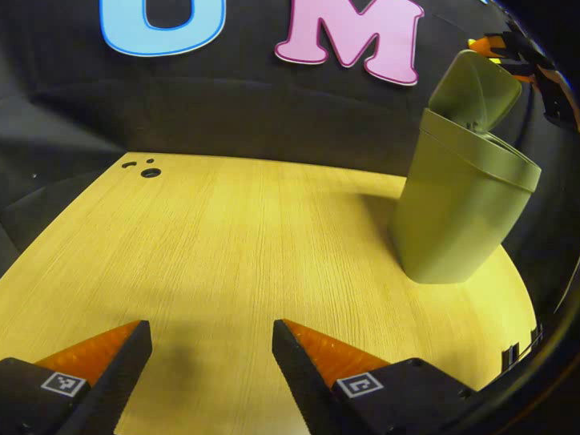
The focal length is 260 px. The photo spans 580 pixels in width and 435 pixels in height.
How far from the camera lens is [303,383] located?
0.329 feet

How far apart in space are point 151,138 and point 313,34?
518mm

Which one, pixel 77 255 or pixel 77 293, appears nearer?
pixel 77 293

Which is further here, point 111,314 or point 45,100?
point 45,100

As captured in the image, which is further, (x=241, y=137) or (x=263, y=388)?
(x=241, y=137)

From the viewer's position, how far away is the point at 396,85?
515 millimetres

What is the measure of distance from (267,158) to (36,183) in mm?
702

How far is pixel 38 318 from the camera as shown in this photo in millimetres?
198

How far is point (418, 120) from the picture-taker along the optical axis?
0.576 metres

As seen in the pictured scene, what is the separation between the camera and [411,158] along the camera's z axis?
2.222 feet

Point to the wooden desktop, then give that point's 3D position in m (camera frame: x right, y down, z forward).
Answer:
(222, 253), at (-0.110, 0.069, 0.410)

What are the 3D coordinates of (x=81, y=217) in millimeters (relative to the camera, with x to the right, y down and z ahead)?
(-417, 2, 394)

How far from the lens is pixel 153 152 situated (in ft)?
2.098

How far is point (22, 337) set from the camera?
16.1cm

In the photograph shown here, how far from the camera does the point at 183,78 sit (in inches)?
18.58

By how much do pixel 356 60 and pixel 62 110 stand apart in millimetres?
770

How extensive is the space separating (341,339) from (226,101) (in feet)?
1.922

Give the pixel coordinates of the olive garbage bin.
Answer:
[458, 197]

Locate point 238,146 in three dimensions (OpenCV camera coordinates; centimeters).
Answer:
(-12.9, -21.5, 64.5)
